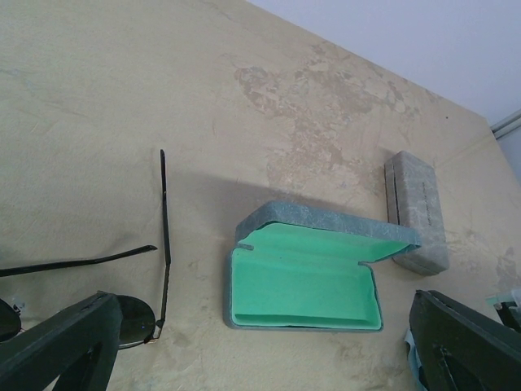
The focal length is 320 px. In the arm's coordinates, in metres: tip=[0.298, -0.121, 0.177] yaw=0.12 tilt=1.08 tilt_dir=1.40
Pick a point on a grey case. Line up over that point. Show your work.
Grey case: pixel (413, 199)
Where the gripper would land: (153, 358)
Gap right in the picture ≈ 0.277 m
Gap up in the picture ≈ 0.186 m
Picture right, in the arm's axes = (cos(yaw), sin(yaw)) = (cos(0.12), sin(0.12)) = (0.993, 0.120)
Picture up, in the arm's axes = (-sin(yaw), cos(yaw)) = (-0.120, 0.993)
Move = gap right × picture right + gap up × picture up = 0.277 × (0.993, 0.120) + 0.186 × (-0.120, 0.993) = (0.253, 0.218) m
New position = tip + move = (0.298, -0.121) + (0.253, 0.218) = (0.551, 0.097) m
Distance to move = √(0.253² + 0.218²) = 0.334 m
Lined up to begin with (within 0.02 m)? 0.334 ≥ 0.02, so no
